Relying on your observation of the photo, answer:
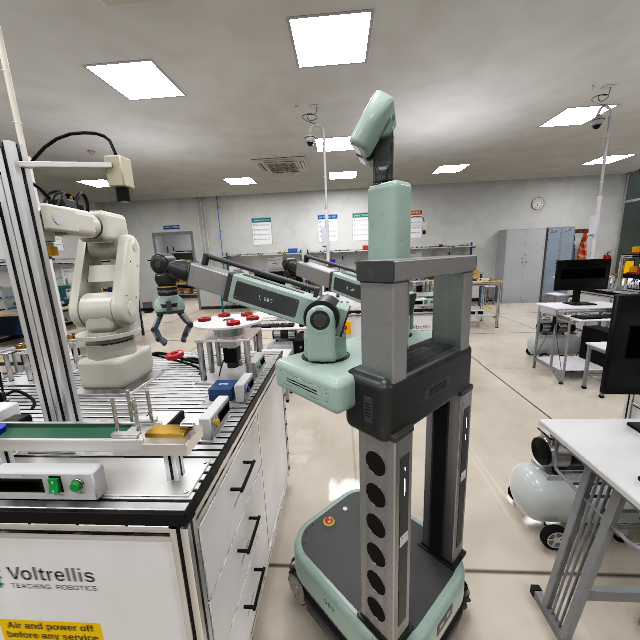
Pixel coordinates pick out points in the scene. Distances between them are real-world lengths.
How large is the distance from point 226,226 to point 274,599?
8237 millimetres

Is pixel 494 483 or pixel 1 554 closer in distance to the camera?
pixel 1 554

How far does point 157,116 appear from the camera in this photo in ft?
11.711

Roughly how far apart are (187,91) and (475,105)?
3177mm

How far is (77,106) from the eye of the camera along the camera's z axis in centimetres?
327.2

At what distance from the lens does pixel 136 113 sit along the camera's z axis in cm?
347.7

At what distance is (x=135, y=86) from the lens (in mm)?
2937

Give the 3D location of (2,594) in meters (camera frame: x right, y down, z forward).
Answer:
(-0.749, 0.648, 0.734)

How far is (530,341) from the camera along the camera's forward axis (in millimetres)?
3802

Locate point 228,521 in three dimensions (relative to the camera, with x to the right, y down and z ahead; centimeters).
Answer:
(-25.9, 57.0, 87.9)

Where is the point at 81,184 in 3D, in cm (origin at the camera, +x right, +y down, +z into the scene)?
(-493.4, -280.3, 643.1)

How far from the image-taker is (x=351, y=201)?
26.127ft

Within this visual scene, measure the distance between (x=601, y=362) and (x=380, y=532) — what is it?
3.567m

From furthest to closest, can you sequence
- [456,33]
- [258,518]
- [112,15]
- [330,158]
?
[330,158]
[456,33]
[112,15]
[258,518]

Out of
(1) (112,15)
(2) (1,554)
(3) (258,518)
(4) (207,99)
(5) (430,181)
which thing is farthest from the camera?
(5) (430,181)

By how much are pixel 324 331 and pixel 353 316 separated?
209.1 centimetres

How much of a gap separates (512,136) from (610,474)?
541.1cm

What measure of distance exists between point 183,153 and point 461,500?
558.9cm

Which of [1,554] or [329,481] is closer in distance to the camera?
[1,554]

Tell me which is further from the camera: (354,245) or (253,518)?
(354,245)

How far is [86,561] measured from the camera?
2.286ft

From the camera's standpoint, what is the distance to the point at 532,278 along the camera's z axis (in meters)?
7.627

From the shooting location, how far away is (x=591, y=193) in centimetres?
757.9
